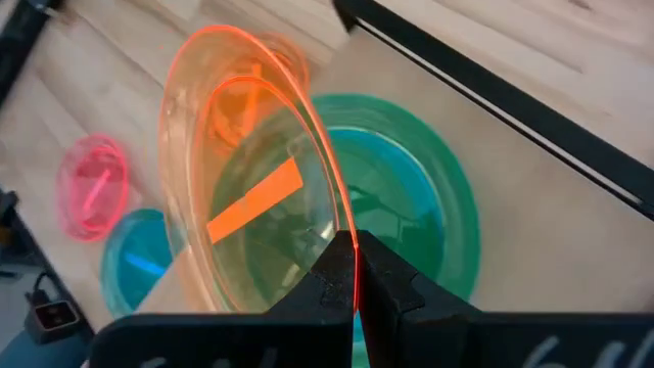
Operator: Checking: how far is point x=635, y=144 from my camera right now? Measure in mm. Reply in plain English.
Robot: I'd say 264mm.
Operator: Need to know the nearer one: point x=439, y=181 or point x=59, y=52. Reply in plain English.
Robot: Should be point x=439, y=181.
Operator: Identify whichever of point x=172, y=36 and point x=404, y=43 lies farther from the camera. Reply in plain English.
Robot: It would be point x=172, y=36.
Operator: For this photo, is point x=495, y=148 or point x=22, y=161 closer to the camera? Reply in plain English.
Robot: Point x=495, y=148 is closer.
Operator: dist point x=495, y=148 to point x=439, y=181? Measure in mm. Reply in plain English.
Robot: It's about 33mm.
